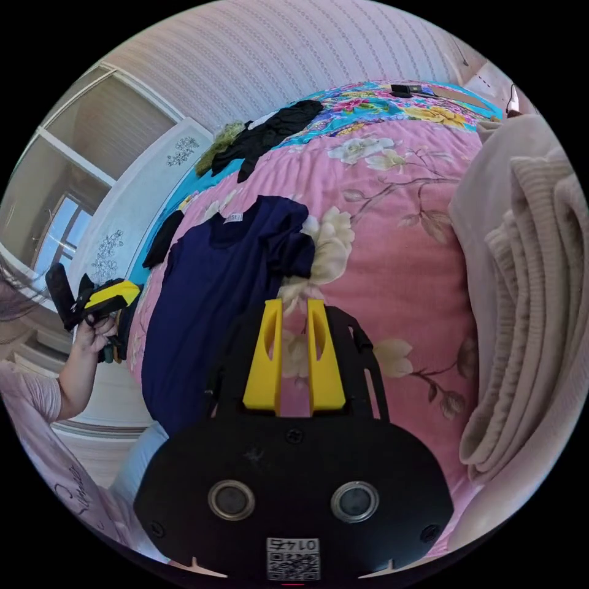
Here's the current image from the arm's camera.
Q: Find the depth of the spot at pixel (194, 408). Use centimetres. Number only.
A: 24.5
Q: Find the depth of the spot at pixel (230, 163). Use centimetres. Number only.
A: 61.6
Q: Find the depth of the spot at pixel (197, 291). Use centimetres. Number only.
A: 35.2
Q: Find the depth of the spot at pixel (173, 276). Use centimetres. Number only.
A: 42.3
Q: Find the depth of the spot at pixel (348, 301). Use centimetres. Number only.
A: 18.9
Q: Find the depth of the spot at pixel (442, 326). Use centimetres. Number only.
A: 13.2
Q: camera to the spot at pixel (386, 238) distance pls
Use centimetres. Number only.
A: 18.8
